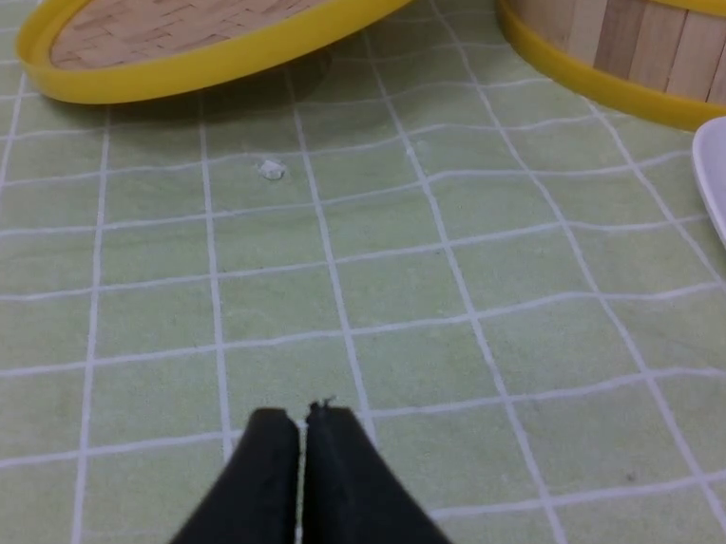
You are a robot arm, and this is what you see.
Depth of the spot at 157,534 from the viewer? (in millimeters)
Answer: 259 millimeters.
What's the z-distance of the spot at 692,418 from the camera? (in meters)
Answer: 0.295 meters.
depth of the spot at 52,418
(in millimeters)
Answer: 290 millimeters.
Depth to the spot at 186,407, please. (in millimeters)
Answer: 294 millimeters.
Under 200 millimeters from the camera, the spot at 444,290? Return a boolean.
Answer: False
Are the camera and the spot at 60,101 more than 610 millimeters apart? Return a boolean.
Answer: False
